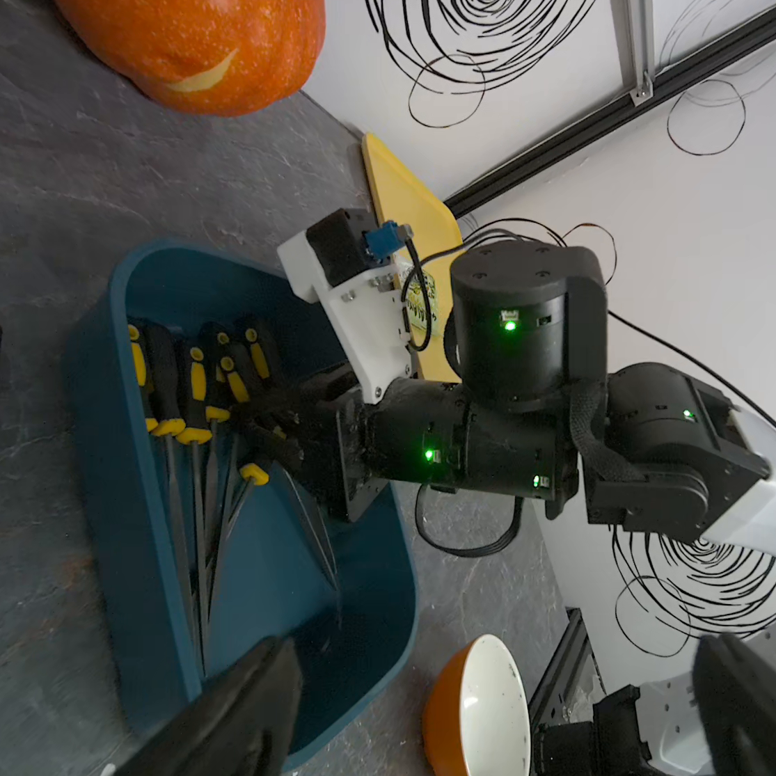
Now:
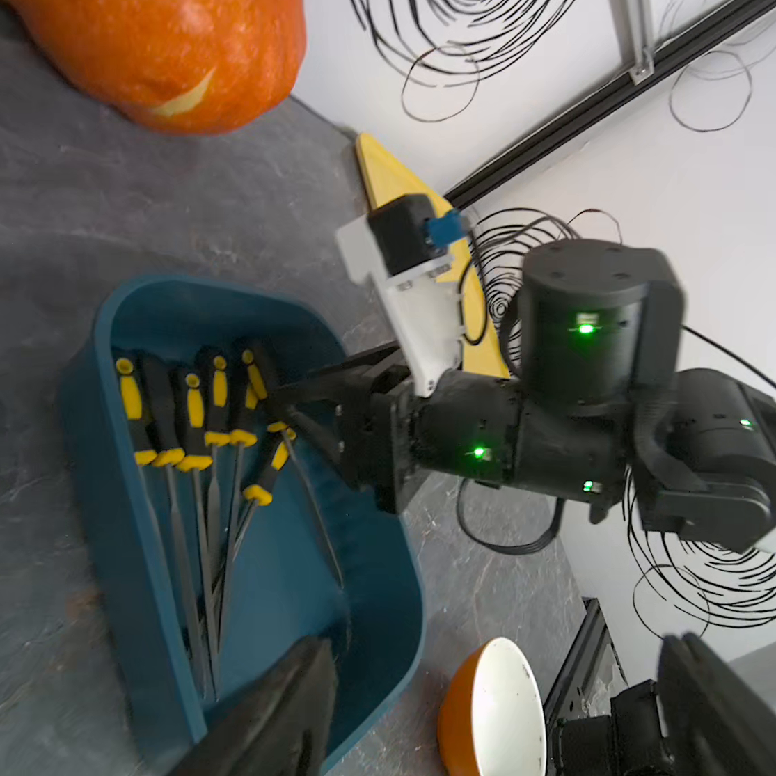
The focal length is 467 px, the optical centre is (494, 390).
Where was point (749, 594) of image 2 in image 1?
[730, 608]
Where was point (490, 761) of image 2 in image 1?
[476, 758]
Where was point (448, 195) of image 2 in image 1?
[448, 201]
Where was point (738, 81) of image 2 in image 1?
[733, 109]
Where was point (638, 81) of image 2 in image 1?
[638, 102]
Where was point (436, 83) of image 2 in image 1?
[443, 90]
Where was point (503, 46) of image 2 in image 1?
[510, 59]
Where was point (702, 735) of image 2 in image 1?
on the gripper
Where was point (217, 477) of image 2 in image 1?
[216, 452]
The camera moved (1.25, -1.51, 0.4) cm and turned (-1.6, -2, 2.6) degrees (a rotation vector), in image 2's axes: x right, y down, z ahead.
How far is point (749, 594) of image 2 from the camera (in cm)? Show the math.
Same point in image 1: (730, 608)
Lens distortion: small, but non-square pixels can throw off triangulation
Estimated depth ≈ 72.8 cm
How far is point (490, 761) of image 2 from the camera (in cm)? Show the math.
Same point in image 1: (476, 758)
Lens distortion: small, but non-square pixels can throw off triangulation
Estimated depth ≈ 39.6 cm
